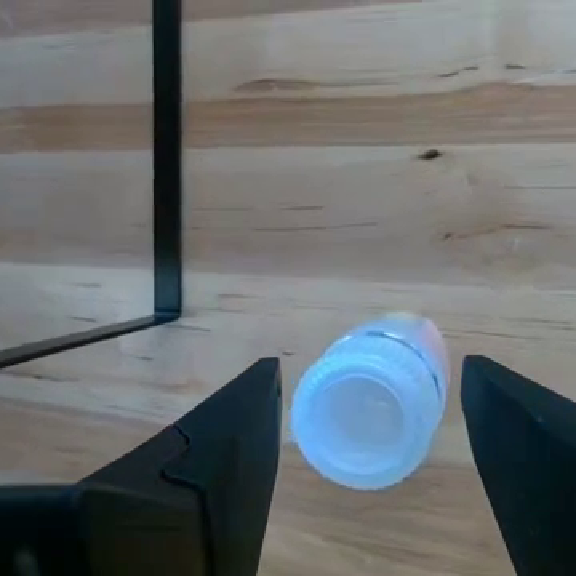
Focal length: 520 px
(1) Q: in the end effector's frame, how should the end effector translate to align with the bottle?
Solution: Left: 0.3cm / down: 0.7cm
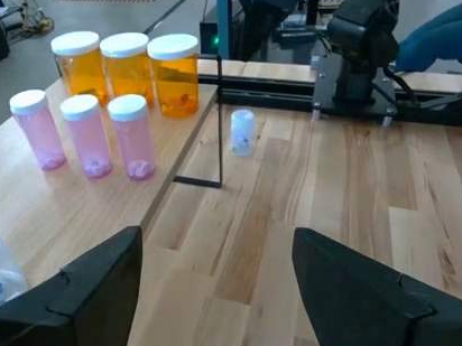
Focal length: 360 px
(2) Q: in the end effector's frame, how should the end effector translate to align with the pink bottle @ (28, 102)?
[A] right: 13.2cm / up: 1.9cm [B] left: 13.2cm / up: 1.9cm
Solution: B
